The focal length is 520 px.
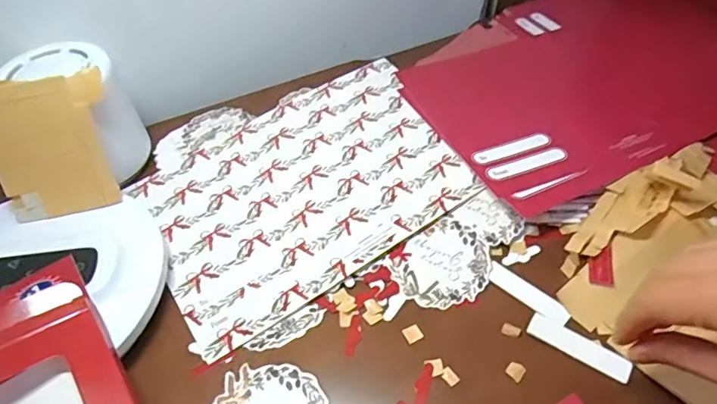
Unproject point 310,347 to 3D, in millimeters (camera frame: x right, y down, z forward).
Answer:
(-30, 90, 318)

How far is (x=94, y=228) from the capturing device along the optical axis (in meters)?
0.348

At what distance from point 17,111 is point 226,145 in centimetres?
14.5

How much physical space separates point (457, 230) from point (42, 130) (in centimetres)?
28.9

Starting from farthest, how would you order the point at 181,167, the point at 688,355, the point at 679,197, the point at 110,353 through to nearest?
the point at 181,167
the point at 679,197
the point at 110,353
the point at 688,355

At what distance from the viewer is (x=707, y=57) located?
0.548 meters

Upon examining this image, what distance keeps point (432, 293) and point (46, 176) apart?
273mm

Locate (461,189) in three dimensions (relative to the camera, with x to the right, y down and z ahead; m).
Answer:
(0.076, -0.009, 0.379)

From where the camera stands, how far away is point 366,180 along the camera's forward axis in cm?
38.9

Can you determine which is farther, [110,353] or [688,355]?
[110,353]

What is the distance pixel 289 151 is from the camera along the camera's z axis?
1.354ft

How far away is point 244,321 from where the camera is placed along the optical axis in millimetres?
330

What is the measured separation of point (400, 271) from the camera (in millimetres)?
349

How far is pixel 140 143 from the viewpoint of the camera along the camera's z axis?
43.0 centimetres

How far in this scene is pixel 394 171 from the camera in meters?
0.393

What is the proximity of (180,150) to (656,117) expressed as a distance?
20.71 inches

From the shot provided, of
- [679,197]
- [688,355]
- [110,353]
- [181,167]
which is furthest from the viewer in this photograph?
[181,167]

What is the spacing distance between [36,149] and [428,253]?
274mm

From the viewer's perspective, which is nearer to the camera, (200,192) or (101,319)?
(101,319)

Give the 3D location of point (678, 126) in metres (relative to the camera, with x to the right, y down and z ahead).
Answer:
(0.356, -0.084, 0.575)

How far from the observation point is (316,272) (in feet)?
1.137

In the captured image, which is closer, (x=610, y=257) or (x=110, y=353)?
(x=110, y=353)

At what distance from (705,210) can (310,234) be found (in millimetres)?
275
